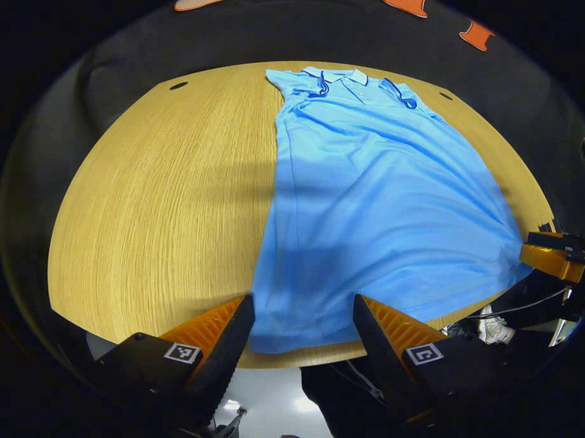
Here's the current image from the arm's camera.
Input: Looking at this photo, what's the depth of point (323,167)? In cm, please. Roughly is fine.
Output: Approximately 21 cm
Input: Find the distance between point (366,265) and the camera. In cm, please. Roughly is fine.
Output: Approximately 16 cm
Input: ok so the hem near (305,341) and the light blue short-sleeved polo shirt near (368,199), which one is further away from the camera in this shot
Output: The light blue short-sleeved polo shirt
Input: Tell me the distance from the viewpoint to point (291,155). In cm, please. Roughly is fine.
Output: Approximately 22 cm
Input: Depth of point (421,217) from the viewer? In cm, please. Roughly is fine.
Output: Approximately 18 cm
